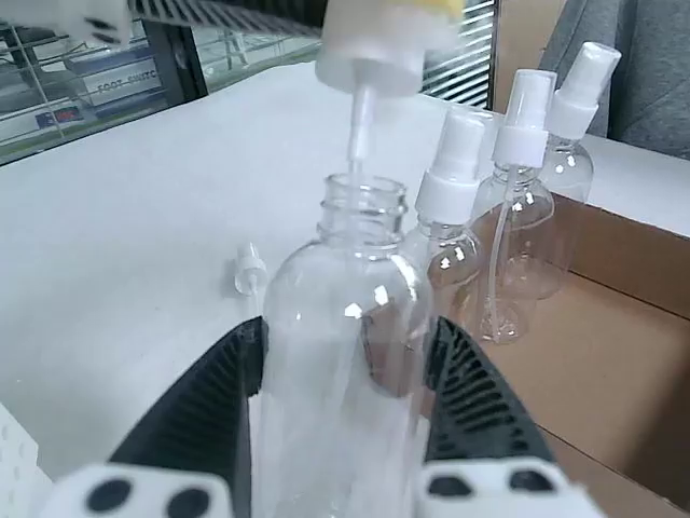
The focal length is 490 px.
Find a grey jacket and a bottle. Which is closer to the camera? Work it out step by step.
Grey jacket: pixel (645, 112), depth ~ 44.4 cm
Bottle: pixel (348, 308), depth ~ 11.4 cm
Depths: 11.4 < 44.4
Closer: bottle
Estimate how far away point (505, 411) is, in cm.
9.2
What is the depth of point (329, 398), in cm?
11.9
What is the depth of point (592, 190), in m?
0.42
